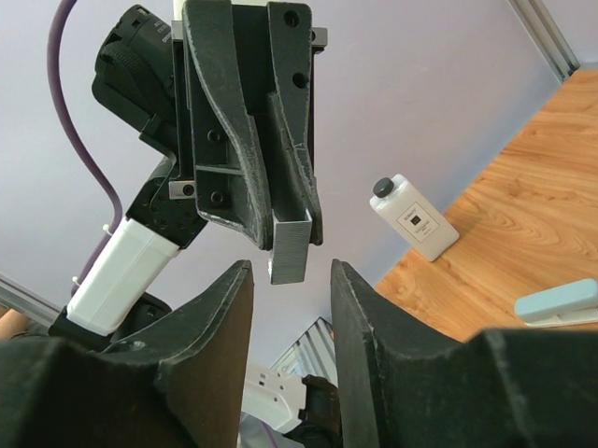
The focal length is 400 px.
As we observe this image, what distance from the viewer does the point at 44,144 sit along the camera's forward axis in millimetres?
653

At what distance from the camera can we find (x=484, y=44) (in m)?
0.772

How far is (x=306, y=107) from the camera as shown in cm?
17.1

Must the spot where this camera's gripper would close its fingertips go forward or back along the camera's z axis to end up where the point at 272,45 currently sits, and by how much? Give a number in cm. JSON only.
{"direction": "forward", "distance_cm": 3.1}

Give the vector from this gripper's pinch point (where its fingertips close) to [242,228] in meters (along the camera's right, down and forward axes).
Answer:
(-0.015, -0.015, 0.021)

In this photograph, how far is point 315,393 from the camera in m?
0.546

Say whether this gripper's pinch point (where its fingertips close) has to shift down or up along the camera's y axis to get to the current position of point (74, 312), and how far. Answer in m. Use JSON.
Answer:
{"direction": "down", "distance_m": 0.074}

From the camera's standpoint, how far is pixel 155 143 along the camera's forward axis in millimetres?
287

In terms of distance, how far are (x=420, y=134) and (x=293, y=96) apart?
68.7 cm

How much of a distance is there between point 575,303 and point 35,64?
32.27 inches

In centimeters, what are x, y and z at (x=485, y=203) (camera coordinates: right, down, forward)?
(33.9, -3.7, 73.3)

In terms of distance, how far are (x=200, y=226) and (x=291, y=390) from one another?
0.998 feet

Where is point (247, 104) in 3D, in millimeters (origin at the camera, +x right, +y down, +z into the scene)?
(-24, -55, 182)

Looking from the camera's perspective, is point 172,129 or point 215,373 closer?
point 215,373

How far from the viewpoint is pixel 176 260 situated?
0.772 metres

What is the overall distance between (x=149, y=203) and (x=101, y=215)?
1.504ft

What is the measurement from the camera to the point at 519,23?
0.774 m

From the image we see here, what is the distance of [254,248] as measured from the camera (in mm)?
800

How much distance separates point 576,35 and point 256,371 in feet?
2.686

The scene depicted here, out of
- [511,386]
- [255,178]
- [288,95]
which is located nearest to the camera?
[511,386]

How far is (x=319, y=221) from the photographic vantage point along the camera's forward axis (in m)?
0.141

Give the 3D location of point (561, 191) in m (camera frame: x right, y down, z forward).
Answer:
(0.410, -0.051, 0.630)

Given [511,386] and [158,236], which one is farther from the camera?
[158,236]

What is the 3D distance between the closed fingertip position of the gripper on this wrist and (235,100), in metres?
0.073

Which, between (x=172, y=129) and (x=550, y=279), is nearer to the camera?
(x=172, y=129)

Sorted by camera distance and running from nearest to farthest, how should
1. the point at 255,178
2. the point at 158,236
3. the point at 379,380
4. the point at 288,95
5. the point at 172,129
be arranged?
1. the point at 379,380
2. the point at 255,178
3. the point at 288,95
4. the point at 172,129
5. the point at 158,236

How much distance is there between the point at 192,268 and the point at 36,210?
0.290 meters
